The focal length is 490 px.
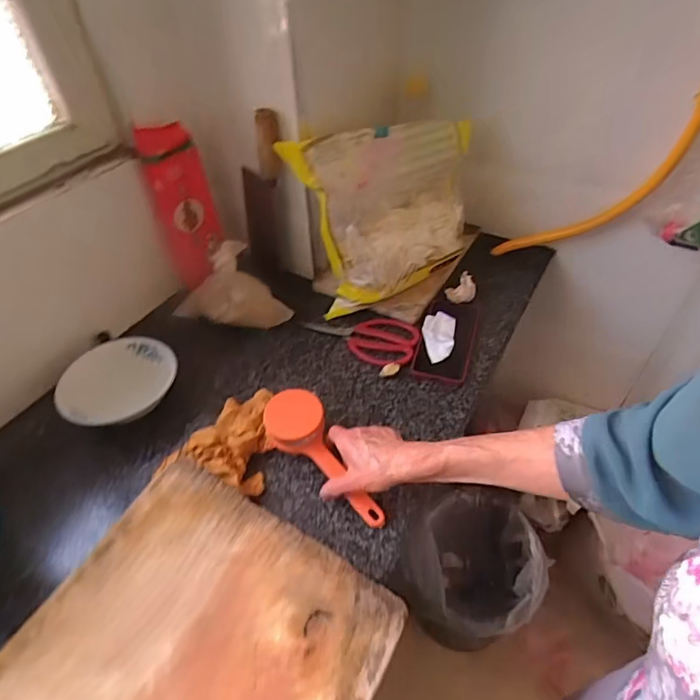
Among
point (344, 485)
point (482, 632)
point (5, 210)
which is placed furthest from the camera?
point (482, 632)

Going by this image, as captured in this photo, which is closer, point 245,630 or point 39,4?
point 245,630

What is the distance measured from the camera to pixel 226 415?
616 millimetres

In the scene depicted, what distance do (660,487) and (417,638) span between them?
0.967m

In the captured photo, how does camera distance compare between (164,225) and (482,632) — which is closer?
(164,225)

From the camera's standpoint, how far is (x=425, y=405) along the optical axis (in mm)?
657

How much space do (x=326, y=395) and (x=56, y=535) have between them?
35.7cm

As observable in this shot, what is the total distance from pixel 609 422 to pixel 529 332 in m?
0.813

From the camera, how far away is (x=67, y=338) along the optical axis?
2.398 feet

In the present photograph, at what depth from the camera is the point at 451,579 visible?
3.545 ft

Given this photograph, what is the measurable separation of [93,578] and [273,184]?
570mm

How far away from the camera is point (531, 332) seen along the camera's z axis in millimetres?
1174

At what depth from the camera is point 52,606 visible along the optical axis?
1.476ft

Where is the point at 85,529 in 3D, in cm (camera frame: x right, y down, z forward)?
(-30.3, 20.6, 56.0)

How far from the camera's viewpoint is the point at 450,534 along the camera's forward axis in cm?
108.9

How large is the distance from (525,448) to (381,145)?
19.12 inches

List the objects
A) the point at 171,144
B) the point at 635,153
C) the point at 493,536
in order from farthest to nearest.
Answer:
the point at 493,536 > the point at 635,153 > the point at 171,144

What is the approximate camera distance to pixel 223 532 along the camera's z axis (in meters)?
0.496

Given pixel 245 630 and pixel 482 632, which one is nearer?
pixel 245 630

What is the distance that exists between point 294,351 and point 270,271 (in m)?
0.211

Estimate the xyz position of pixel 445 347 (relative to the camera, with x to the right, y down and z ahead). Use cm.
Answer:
(13.8, -0.3, 70.7)

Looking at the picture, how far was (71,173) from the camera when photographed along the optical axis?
64.1cm

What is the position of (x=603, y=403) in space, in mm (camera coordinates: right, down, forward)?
(571, 121, 1101)
